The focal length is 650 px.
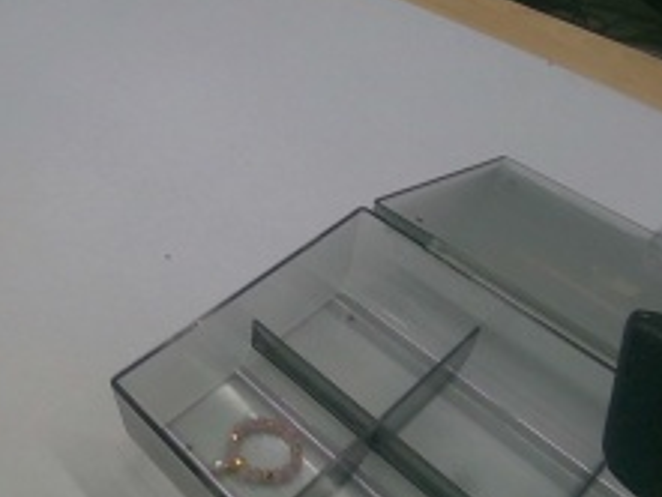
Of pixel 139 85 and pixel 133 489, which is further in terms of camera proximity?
pixel 139 85

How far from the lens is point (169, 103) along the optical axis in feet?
1.258

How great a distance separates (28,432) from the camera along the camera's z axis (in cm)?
22.5

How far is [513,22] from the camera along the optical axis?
485mm

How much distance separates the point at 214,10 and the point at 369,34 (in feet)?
0.368

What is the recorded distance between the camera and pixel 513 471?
0.239 m

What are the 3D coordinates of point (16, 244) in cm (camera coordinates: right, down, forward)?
(-14.9, -0.3, 29.1)

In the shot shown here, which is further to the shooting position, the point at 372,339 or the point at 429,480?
the point at 372,339

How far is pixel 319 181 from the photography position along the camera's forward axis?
1.133 feet

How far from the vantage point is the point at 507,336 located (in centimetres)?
24.9

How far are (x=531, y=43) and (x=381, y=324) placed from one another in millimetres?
272

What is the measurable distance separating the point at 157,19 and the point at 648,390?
1.440ft

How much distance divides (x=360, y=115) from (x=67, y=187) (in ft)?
0.565

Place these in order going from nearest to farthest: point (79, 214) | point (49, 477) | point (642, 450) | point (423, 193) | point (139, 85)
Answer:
point (642, 450) → point (49, 477) → point (79, 214) → point (423, 193) → point (139, 85)

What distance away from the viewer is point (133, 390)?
0.203 meters

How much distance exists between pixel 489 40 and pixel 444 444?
31.1 centimetres

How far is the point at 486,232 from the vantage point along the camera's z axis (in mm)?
331

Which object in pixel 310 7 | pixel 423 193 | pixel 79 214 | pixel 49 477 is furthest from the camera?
pixel 310 7

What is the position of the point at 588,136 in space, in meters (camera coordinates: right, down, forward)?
(0.140, -0.061, 0.394)

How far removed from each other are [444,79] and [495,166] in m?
0.087

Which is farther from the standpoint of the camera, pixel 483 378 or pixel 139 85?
pixel 139 85

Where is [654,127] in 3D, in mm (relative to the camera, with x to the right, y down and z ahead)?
(178, -67, 405)

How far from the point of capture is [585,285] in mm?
311
